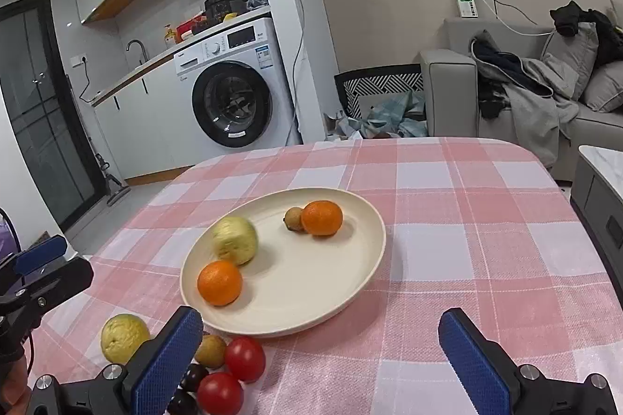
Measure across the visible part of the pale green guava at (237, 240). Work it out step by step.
Actual size: about 4.6 cm
Endpoints: (211, 242), (258, 239)
Size in the image = sqrt((258 - 211)^2 + (242 - 239)^2) = 47 px
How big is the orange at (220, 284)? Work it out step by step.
Actual size: about 3.9 cm
Endpoints: (209, 263), (230, 304)
Size in the image = sqrt((230 - 209)^2 + (304 - 263)^2) = 46 px
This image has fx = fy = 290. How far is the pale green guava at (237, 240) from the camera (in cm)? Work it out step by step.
Distance from the camera = focal length * actual size / size in the image = 290 * 4.6 / 47 = 28.4 cm
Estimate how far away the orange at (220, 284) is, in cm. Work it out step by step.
Distance from the camera = focal length * actual size / size in the image = 290 * 3.9 / 46 = 24.6 cm
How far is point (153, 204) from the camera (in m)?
0.478
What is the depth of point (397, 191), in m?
0.336
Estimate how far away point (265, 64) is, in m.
1.172
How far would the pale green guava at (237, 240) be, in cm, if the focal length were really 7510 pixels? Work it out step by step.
Distance from the camera = focal length * actual size / size in the image = 7510 * 4.6 / 47 = 735.0 cm
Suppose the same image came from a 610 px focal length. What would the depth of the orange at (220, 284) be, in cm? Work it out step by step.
Distance from the camera = focal length * actual size / size in the image = 610 * 3.9 / 46 = 51.7 cm
